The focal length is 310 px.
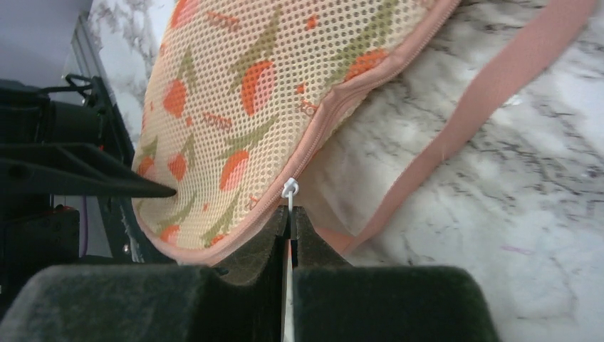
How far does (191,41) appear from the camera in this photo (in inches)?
6.81

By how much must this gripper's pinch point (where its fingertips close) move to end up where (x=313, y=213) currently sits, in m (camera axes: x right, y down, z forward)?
(0.013, 0.007, 0.045)

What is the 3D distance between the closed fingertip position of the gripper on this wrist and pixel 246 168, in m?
0.04

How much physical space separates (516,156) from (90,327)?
5.86 inches

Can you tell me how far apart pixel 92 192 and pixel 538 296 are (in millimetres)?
231

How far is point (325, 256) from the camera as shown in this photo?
0.08 m

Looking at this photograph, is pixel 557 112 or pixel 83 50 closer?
pixel 557 112

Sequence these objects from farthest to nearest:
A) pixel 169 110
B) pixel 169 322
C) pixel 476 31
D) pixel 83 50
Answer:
pixel 83 50 > pixel 169 110 > pixel 476 31 > pixel 169 322

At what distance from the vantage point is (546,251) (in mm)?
120

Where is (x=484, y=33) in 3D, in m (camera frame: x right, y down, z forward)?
(0.082, -0.063, 0.138)

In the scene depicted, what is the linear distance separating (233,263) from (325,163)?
12.0cm

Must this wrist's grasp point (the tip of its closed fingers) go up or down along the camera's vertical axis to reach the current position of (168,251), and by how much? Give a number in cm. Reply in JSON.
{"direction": "down", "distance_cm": 3.1}

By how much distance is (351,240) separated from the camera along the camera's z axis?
17.5 centimetres

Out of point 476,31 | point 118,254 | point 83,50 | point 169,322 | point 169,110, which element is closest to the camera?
point 169,322

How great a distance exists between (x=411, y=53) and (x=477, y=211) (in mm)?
75

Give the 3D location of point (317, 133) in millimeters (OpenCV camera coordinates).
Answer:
(6, -19, 147)

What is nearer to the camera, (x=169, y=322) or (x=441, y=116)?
(x=169, y=322)

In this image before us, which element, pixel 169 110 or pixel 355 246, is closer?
pixel 355 246

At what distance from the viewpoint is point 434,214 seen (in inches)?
5.82

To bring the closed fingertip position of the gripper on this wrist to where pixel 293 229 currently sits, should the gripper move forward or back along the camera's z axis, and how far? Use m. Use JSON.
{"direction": "back", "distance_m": 0.039}

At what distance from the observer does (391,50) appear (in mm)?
133

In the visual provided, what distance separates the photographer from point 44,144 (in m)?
0.19

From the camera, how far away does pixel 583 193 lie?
0.374ft

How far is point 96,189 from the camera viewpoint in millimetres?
183

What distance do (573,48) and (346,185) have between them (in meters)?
0.12

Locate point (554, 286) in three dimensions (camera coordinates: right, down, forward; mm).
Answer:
(97, 44, 118)

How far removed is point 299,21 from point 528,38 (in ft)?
0.32
